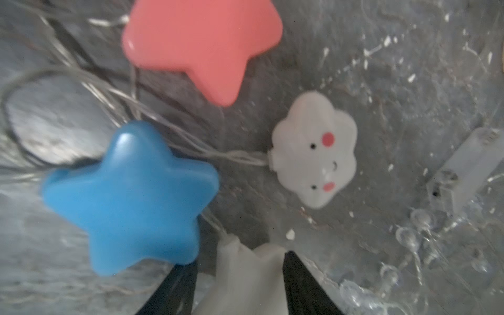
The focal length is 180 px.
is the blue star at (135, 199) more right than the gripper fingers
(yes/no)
No
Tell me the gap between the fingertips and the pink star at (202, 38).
The gap is 96 millimeters.
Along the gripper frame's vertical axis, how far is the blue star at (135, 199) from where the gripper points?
The blue star at (135, 199) is 47 millimeters up.
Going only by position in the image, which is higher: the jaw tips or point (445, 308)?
In the image, the jaw tips appear higher than point (445, 308).
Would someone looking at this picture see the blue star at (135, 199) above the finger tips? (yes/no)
Yes.
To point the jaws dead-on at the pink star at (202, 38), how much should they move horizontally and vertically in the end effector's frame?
It's 14 millimeters left and 95 millimeters up.
